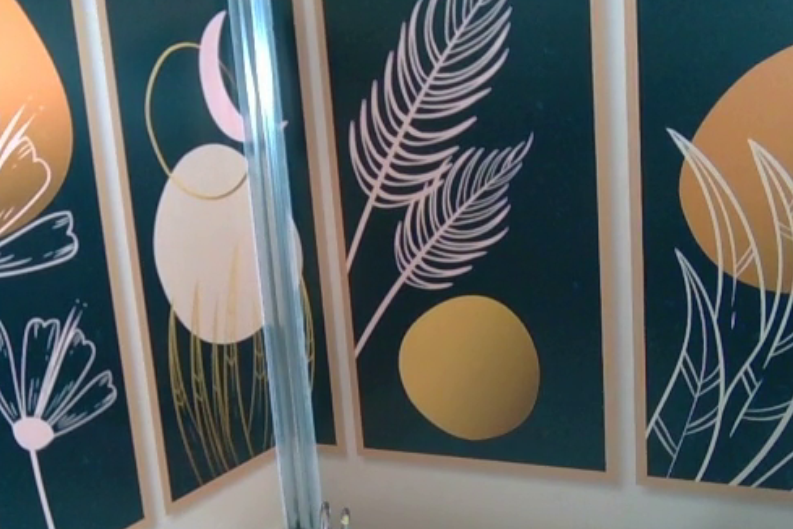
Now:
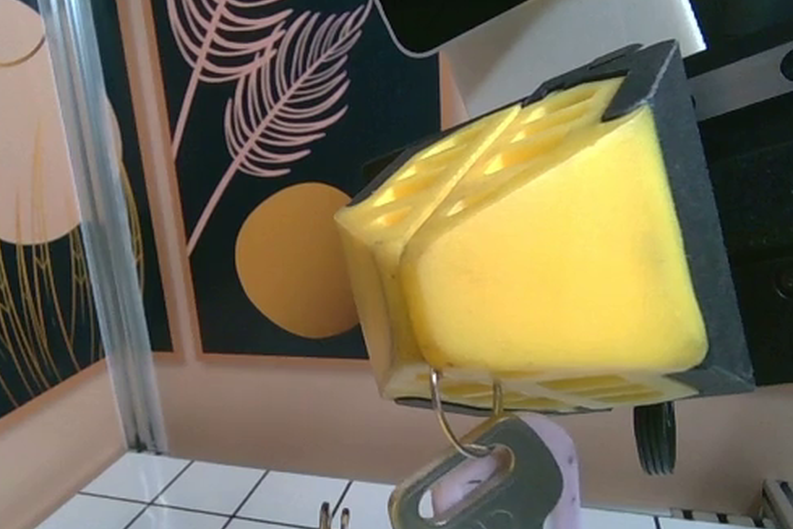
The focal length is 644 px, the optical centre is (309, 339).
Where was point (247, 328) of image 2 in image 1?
[406, 426]
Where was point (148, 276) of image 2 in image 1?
[318, 375]
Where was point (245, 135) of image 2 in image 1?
[413, 253]
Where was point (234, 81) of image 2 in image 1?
[404, 207]
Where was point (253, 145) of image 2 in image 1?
[420, 261]
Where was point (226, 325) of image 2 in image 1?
[386, 423]
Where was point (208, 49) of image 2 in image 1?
[382, 180]
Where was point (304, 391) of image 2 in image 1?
[459, 491]
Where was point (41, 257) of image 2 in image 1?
[230, 355]
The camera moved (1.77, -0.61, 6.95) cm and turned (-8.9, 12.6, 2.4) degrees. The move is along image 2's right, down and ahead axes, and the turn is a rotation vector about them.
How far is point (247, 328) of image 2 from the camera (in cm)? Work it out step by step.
In image 1: (406, 426)
Lens distortion: small
Corrected for the turn = (406, 426) rotated by (8.9, -12.6, -2.4) degrees = (265, 324)
Parallax in x = 265 - 247 = 18 px
Pixels from centre = 265 - 309 = -44 px
Depth = (focal length * move right - pixels from centre * move ahead) / parallax = (644 * 1.77 - (-44) * 6.95) / 18 = (1139.88 - (-305.8)) / 18 = 1445.68 / 18 = 80.3 cm
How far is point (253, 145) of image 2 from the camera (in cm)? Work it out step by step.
In image 1: (420, 261)
Lens distortion: small
Corrected for the turn = (420, 261) rotated by (8.9, -12.6, -2.4) degrees = (273, 156)
Parallax in x = 273 - 253 = 20 px
Pixels from centre = 273 - 309 = -36 px
Depth = (focal length * move right - pixels from centre * move ahead) / parallax = (644 * 1.77 - (-36) * 6.95) / 20 = (1139.88 - (-250.2)) / 20 = 1390.08 / 20 = 69.5 cm
